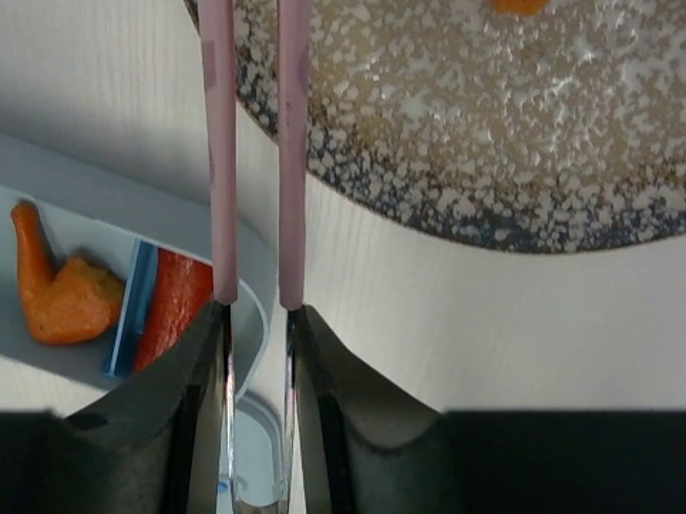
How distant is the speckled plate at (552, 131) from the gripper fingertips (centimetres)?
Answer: 13.4
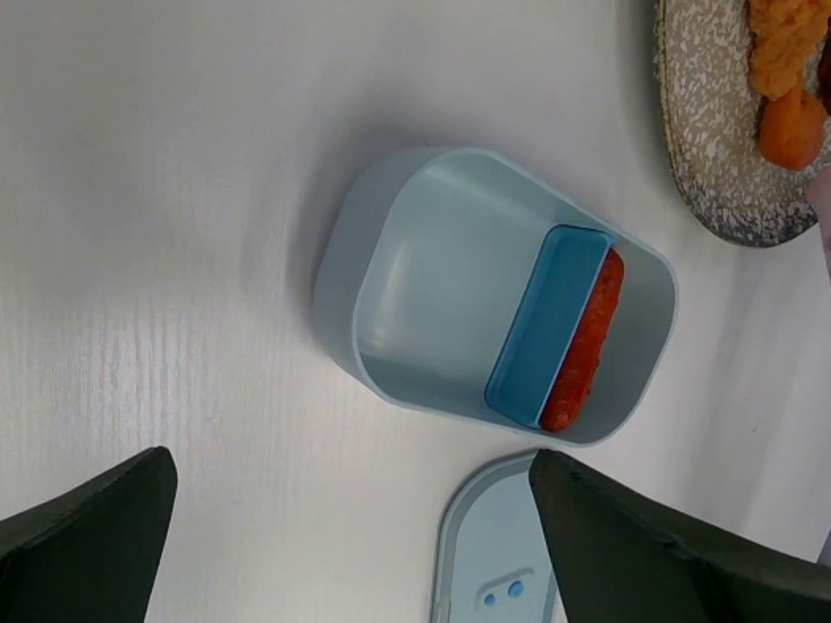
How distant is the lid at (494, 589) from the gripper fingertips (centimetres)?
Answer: 26.5
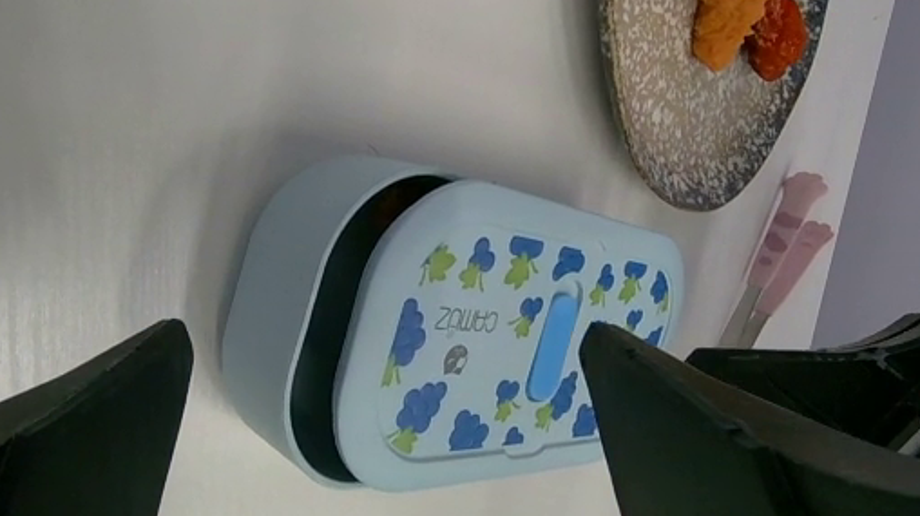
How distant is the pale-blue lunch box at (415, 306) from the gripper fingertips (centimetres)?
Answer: 5.5
